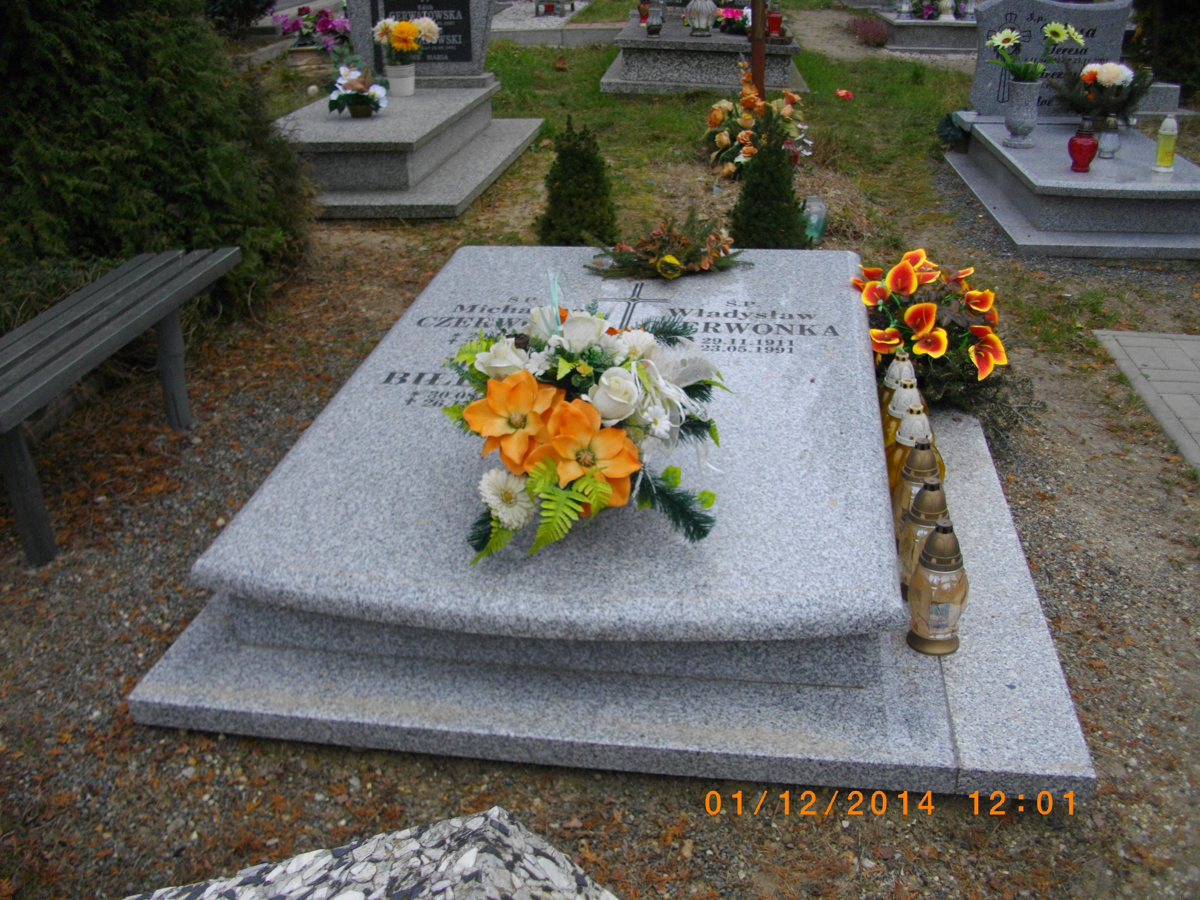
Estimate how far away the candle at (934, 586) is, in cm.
213.7
